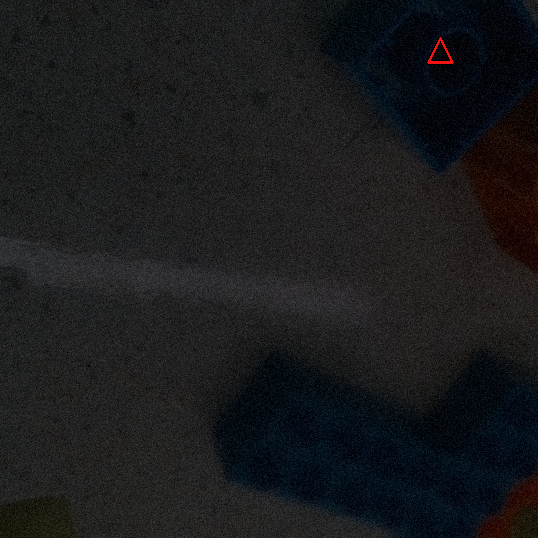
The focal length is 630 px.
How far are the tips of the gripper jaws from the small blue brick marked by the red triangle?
9.7 centimeters
